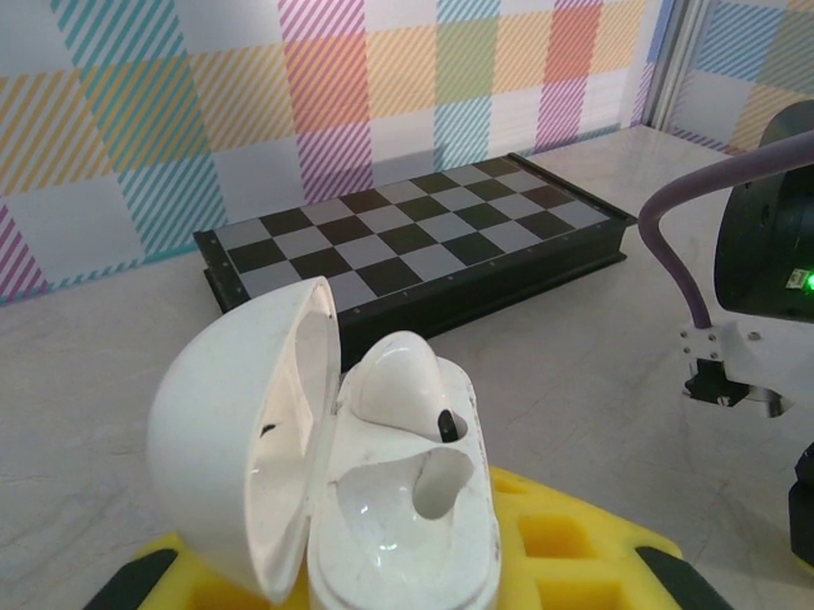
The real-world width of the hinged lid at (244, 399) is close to 2.2 centimeters.
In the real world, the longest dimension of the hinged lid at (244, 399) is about 3.3 centimeters.
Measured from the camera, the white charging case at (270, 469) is 5.8 centimeters away.
